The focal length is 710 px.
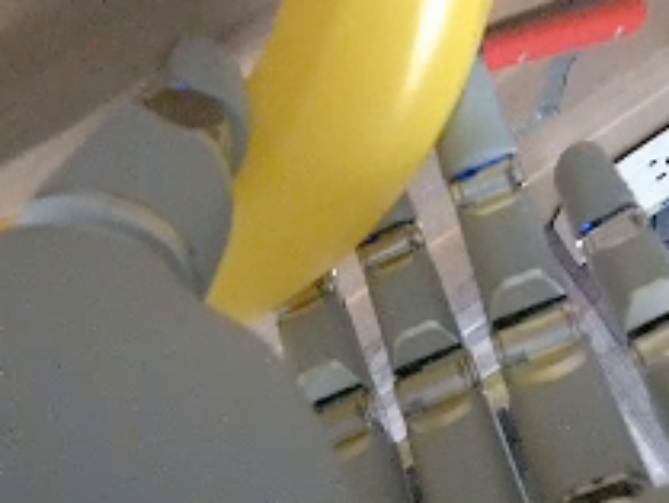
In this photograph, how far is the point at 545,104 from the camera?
377mm

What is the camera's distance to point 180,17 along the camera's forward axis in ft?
0.600

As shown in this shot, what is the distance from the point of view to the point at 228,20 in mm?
193

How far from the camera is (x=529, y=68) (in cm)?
32.6

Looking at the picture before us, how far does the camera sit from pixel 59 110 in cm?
18.5

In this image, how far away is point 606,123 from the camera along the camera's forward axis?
1.566 ft
